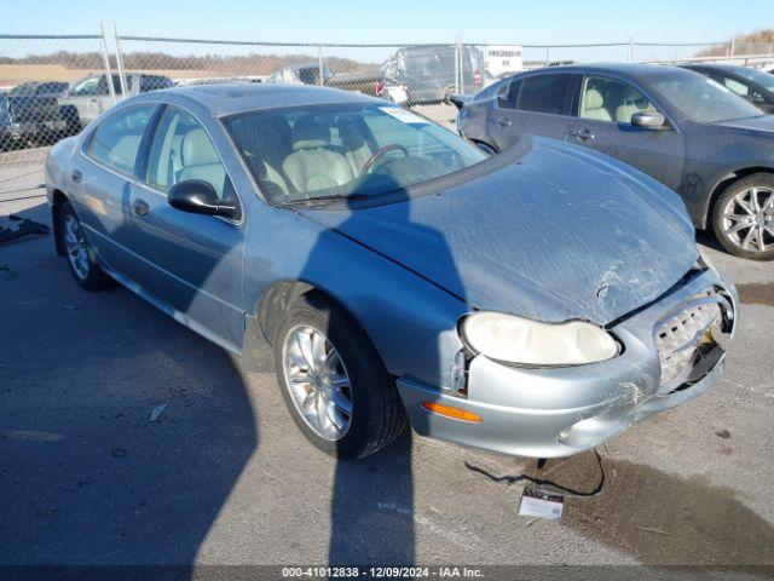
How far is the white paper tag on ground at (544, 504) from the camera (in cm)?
254.9
